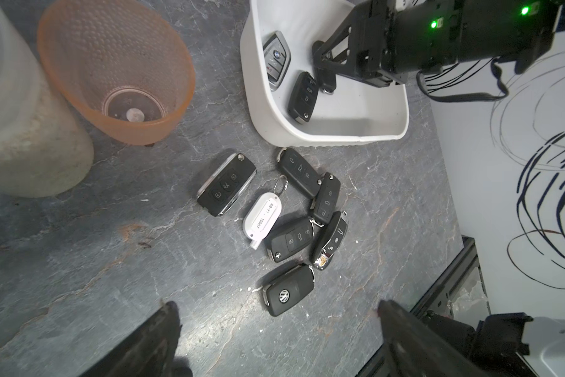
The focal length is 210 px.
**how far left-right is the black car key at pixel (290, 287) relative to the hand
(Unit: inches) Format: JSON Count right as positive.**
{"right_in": 0.5}

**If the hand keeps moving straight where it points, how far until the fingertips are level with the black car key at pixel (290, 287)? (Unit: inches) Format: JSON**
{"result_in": 4.0}

